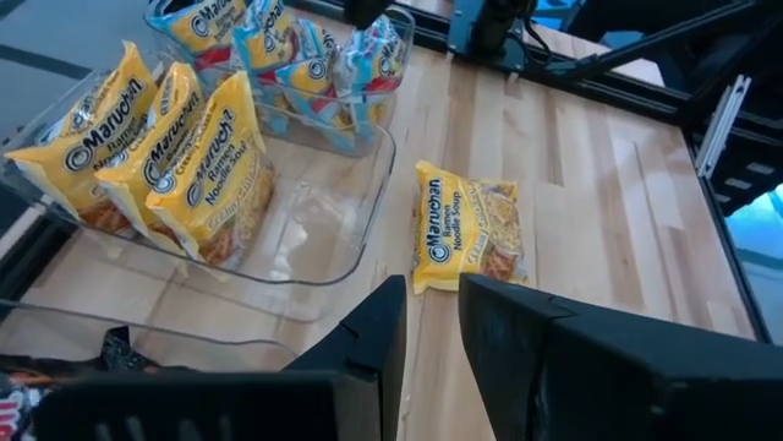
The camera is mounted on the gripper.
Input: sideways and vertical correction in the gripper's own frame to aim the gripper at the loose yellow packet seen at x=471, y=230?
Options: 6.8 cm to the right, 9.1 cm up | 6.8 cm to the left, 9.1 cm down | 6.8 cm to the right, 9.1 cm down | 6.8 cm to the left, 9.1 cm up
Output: 6.8 cm to the right, 9.1 cm down
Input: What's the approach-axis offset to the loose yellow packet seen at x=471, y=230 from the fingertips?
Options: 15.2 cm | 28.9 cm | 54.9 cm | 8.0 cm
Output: 28.9 cm
